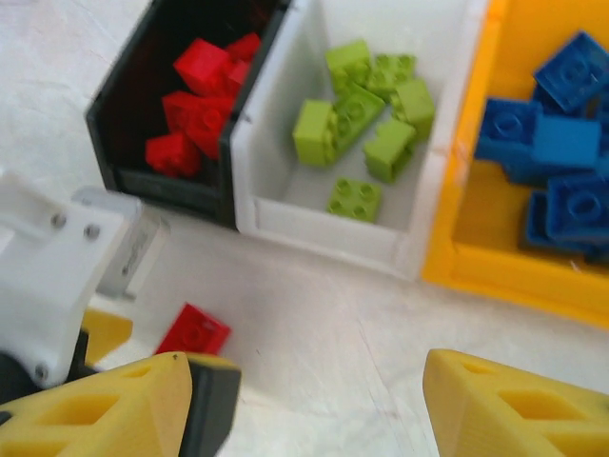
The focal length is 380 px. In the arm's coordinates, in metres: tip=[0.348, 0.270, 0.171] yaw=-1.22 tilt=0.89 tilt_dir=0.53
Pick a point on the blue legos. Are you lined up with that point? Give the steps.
Blue legos: pixel (562, 162)
Going straight down, the gripper lands at: (359, 383)
Offset right in the picture ≈ 0.127 m
Offset up in the picture ≈ 0.113 m
Picture right, in the arm's axes = (cos(yaw), sin(yaw)) = (cos(-1.22), sin(-1.22)) = (0.344, -0.939)
Picture up, in the arm's axes = (-sin(yaw), cos(yaw)) = (0.939, 0.344)
Move = offset right * picture right + offset up * picture up = 0.127 * (0.344, -0.939) + 0.113 * (0.939, 0.344) = (0.150, -0.080) m
Goal = tip + move = (0.348, 0.270) + (0.150, -0.080) = (0.498, 0.190) m
Distance to move = sqrt(0.150^2 + (-0.080)^2) = 0.170 m
Lined up (within 0.02 m)? 0.170 >= 0.02, so no
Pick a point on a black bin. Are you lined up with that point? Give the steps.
Black bin: pixel (162, 182)
Going straight down, the gripper lands at: (359, 383)
Offset right in the picture ≈ -0.128 m
Offset up in the picture ≈ 0.134 m
Picture right, in the arm's axes = (cos(yaw), sin(yaw)) = (cos(-1.22), sin(-1.22)) = (0.344, -0.939)
Picture up, in the arm's axes = (-sin(yaw), cos(yaw)) = (0.939, 0.344)
Move = offset right * picture right + offset up * picture up = -0.128 * (0.344, -0.939) + 0.134 * (0.939, 0.344) = (0.082, 0.166) m
Goal = tip + move = (0.348, 0.270) + (0.082, 0.166) = (0.430, 0.436) m
Distance to move = sqrt(0.082^2 + 0.166^2) = 0.185 m
Lined up (within 0.02 m)? 0.185 >= 0.02, so no
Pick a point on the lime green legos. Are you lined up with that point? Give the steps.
Lime green legos: pixel (362, 109)
Going straight down, the gripper lands at: (359, 383)
Offset right in the picture ≈ 0.017 m
Offset up in the picture ≈ 0.191 m
Picture right, in the arm's axes = (cos(yaw), sin(yaw)) = (cos(-1.22), sin(-1.22)) = (0.344, -0.939)
Picture up, in the arm's axes = (-sin(yaw), cos(yaw)) = (0.939, 0.344)
Move = offset right * picture right + offset up * picture up = 0.017 * (0.344, -0.939) + 0.191 * (0.939, 0.344) = (0.185, 0.050) m
Goal = tip + move = (0.348, 0.270) + (0.185, 0.050) = (0.533, 0.320) m
Distance to move = sqrt(0.185^2 + 0.050^2) = 0.192 m
Lined up (within 0.02 m)? 0.192 >= 0.02, so no
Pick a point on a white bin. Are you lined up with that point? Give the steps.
White bin: pixel (324, 224)
Going straight down, the gripper lands at: (359, 383)
Offset right in the picture ≈ -0.011 m
Offset up in the picture ≈ 0.088 m
Picture right, in the arm's axes = (cos(yaw), sin(yaw)) = (cos(-1.22), sin(-1.22)) = (0.344, -0.939)
Picture up, in the arm's axes = (-sin(yaw), cos(yaw)) = (0.939, 0.344)
Move = offset right * picture right + offset up * picture up = -0.011 * (0.344, -0.939) + 0.088 * (0.939, 0.344) = (0.079, 0.041) m
Goal = tip + move = (0.348, 0.270) + (0.079, 0.041) = (0.427, 0.311) m
Distance to move = sqrt(0.079^2 + 0.041^2) = 0.089 m
Lined up (within 0.02 m)? 0.089 >= 0.02, so no
